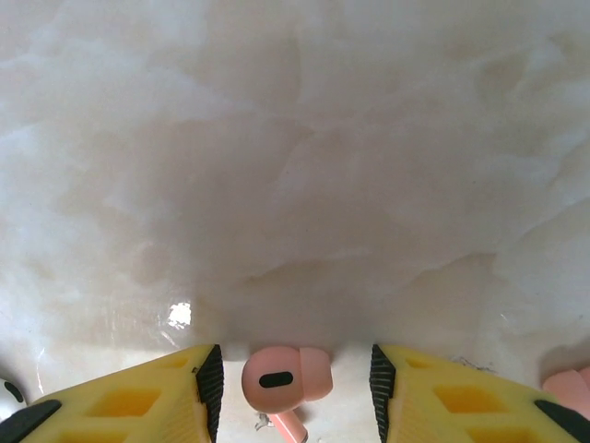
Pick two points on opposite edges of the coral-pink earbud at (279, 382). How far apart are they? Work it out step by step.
Real span ~ 1.9 cm
Endpoints: (245, 365), (314, 400)
Apparent span = sqrt((314 - 245)**2 + (400 - 365)**2) = 77 px
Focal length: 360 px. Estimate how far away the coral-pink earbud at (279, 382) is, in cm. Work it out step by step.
Distance = focal length * real span / apparent span = 360 * 1.9 / 77 = 8.9 cm
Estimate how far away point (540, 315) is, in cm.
8.3
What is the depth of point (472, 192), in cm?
7.7
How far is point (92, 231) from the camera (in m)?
0.09
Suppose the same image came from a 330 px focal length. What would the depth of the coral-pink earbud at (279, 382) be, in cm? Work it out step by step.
Distance = focal length * real span / apparent span = 330 * 1.9 / 77 = 8.1 cm
